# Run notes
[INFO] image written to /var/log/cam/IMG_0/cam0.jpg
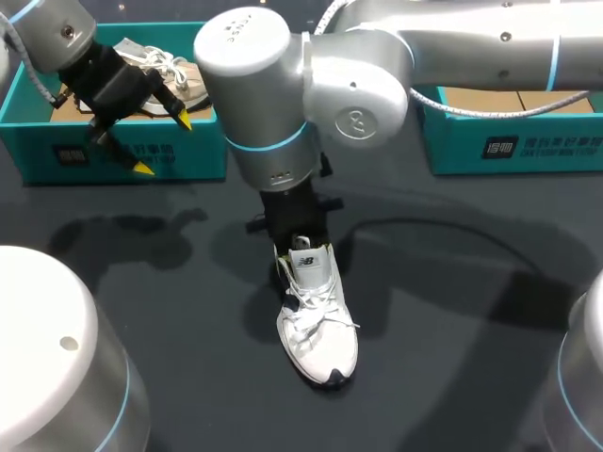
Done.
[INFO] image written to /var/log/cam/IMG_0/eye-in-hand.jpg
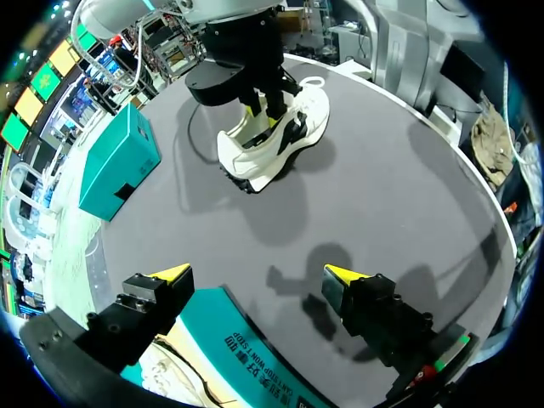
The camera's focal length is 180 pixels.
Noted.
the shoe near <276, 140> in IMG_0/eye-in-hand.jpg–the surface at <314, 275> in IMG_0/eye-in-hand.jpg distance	8.9 inches
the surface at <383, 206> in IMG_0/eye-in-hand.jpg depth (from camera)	10.6 inches
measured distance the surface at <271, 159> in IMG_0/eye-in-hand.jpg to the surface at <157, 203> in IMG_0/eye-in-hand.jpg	12.2 inches
